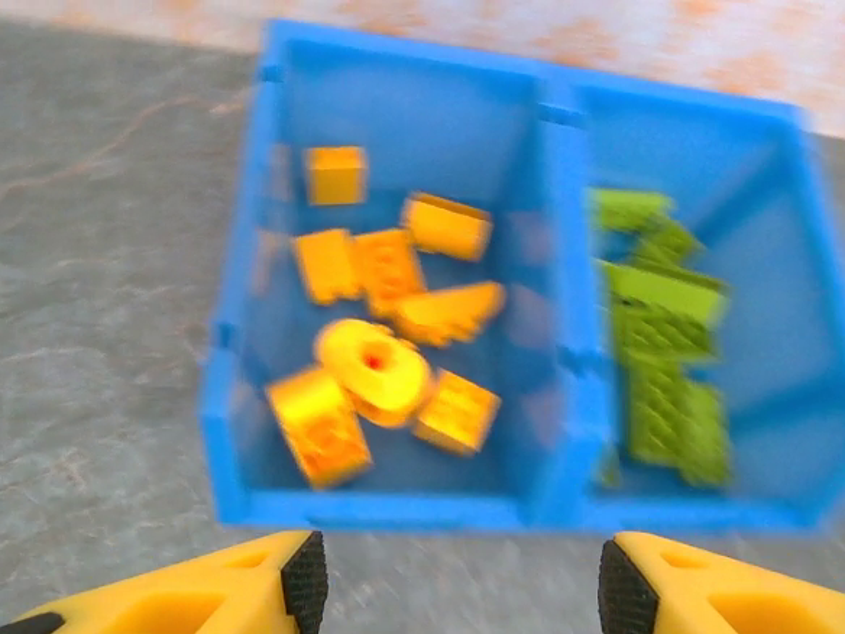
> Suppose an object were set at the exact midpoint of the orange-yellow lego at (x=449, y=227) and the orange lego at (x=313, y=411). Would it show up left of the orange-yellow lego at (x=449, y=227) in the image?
Yes.
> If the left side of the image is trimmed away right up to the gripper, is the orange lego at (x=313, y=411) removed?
Yes.
